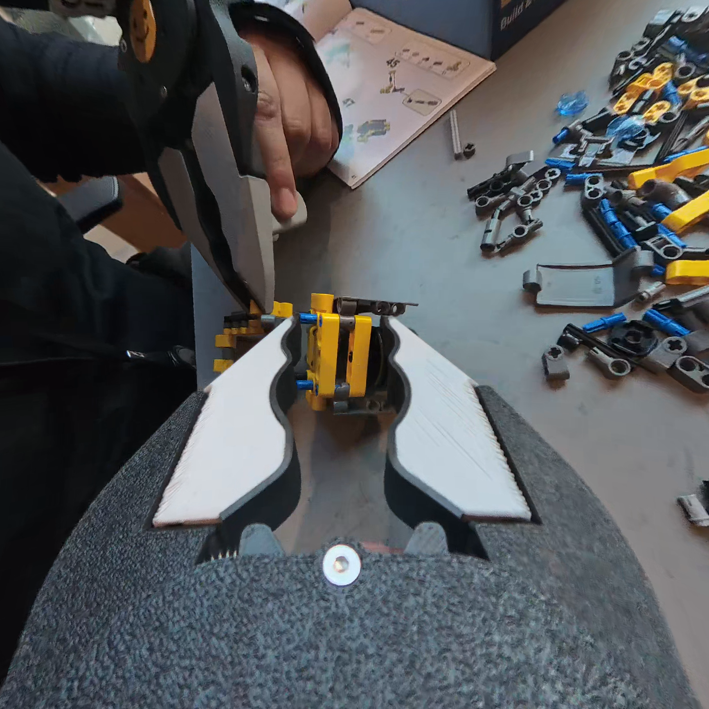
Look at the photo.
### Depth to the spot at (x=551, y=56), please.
Roughly 21.8 centimeters.

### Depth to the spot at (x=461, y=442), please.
Roughly 7.9 centimeters.

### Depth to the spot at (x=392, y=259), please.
Roughly 20.7 centimeters.

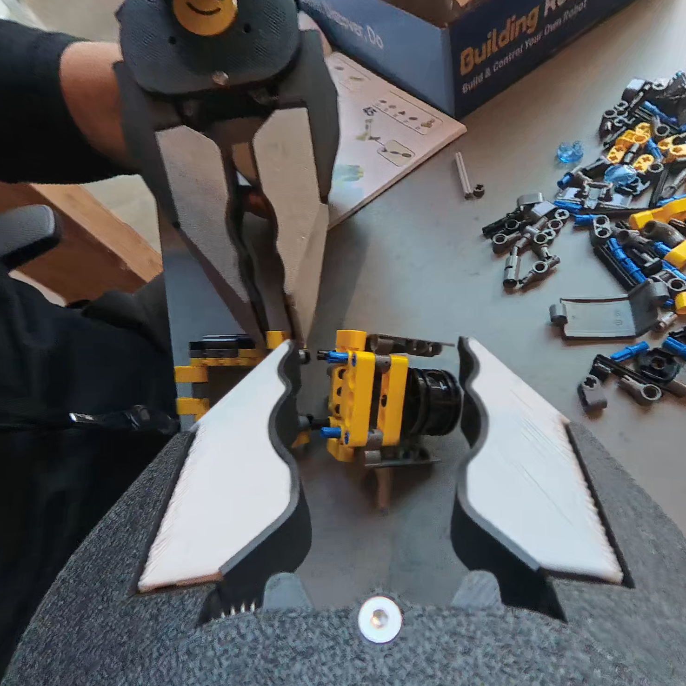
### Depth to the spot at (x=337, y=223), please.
Roughly 27.1 centimeters.

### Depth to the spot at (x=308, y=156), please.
Roughly 17.3 centimeters.

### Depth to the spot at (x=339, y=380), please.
Roughly 16.7 centimeters.

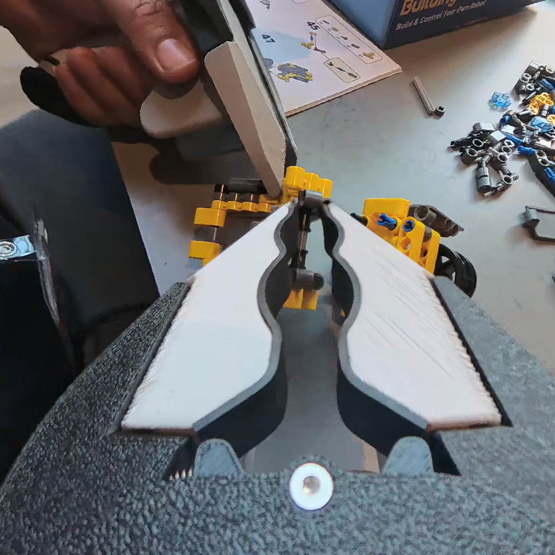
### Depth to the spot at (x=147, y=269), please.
Roughly 26.3 centimeters.

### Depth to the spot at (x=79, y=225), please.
Roughly 28.7 centimeters.

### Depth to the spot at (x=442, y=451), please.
Roughly 6.1 centimeters.

